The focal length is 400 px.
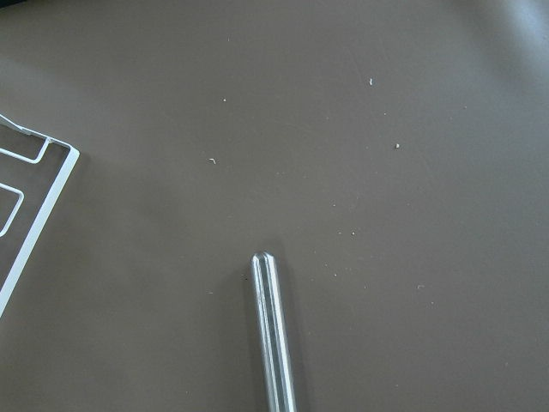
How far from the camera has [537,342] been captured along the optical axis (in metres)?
0.344

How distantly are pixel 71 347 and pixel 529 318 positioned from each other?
399 mm

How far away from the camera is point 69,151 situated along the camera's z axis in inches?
14.67

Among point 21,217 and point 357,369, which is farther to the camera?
point 21,217

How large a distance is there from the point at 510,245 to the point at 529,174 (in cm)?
7.3

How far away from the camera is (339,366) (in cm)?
34.0

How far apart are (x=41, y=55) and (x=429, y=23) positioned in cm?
40.1

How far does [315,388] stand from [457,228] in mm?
191

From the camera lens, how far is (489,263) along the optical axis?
0.360 metres

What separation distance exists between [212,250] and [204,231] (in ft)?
0.062

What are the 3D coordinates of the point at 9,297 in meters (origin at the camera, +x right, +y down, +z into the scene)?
(-0.235, 0.079, 0.352)

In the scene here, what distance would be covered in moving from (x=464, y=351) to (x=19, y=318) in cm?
38.8

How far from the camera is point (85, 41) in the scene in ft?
1.342

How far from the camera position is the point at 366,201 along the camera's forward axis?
373mm

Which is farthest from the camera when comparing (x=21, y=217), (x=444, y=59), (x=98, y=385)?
(x=444, y=59)

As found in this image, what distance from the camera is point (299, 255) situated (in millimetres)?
361

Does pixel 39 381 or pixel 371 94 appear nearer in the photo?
pixel 39 381

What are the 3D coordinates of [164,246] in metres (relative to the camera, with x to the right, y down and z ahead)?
(-0.100, 0.035, 0.362)

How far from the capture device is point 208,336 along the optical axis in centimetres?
34.5

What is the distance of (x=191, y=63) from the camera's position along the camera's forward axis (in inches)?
15.90

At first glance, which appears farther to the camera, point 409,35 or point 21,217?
point 409,35

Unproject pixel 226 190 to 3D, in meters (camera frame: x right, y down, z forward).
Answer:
(-0.045, -0.017, 0.374)

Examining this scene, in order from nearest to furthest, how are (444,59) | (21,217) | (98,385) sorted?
(98,385) → (21,217) → (444,59)
